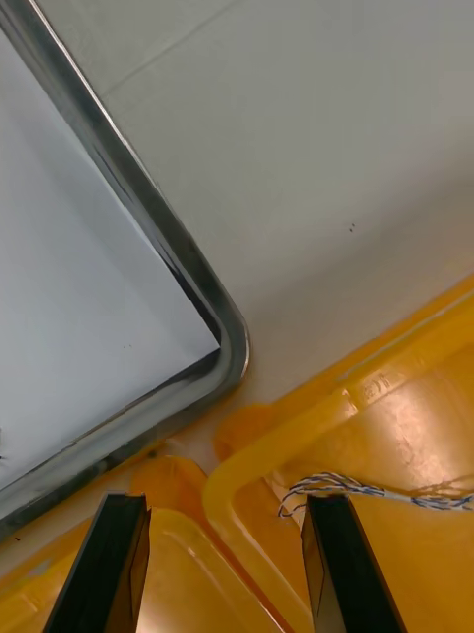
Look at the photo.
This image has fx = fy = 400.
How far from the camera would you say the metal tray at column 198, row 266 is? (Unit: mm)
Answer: 205 mm
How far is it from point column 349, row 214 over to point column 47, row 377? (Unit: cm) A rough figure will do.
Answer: 21 cm
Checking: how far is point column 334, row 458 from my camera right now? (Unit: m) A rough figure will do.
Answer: 0.26 m
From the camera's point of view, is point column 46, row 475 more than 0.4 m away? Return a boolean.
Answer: false
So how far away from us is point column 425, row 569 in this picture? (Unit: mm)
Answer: 283 mm
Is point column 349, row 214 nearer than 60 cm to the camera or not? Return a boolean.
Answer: true
